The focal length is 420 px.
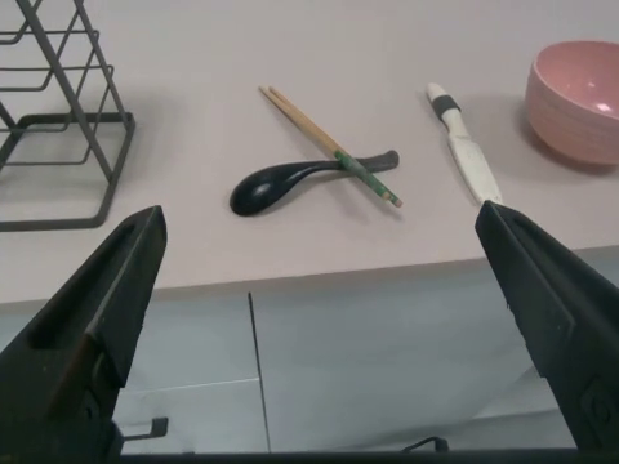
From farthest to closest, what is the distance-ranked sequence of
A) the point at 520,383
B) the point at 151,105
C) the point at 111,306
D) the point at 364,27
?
the point at 520,383, the point at 364,27, the point at 151,105, the point at 111,306

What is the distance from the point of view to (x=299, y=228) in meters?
0.341

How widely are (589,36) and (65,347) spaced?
775 millimetres

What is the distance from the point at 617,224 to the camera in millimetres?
365

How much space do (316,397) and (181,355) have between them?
25.1 centimetres

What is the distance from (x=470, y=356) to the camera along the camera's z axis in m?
0.556

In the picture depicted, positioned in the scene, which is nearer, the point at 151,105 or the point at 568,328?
the point at 568,328

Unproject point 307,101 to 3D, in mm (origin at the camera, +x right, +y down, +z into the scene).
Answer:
(-3, -144, 467)

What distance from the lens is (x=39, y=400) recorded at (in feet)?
0.212

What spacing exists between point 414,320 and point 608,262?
0.612 ft

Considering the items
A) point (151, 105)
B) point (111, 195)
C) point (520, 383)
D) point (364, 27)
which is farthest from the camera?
point (520, 383)

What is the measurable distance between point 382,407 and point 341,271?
47.3 centimetres

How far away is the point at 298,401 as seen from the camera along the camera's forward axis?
59.1 centimetres

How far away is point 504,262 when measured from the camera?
4.46 inches

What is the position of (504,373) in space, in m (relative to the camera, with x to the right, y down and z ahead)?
(0.298, 0.216, 0.652)

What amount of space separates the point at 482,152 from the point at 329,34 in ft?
0.965

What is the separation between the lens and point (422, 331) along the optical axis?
46.4 cm

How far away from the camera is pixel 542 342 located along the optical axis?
0.097 m

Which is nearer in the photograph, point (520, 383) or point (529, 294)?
point (529, 294)

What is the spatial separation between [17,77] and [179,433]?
53.2 cm

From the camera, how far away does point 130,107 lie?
44.6cm

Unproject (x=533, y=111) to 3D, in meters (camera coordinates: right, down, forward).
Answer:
(0.212, -0.114, 0.408)

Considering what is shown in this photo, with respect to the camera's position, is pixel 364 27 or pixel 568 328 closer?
pixel 568 328
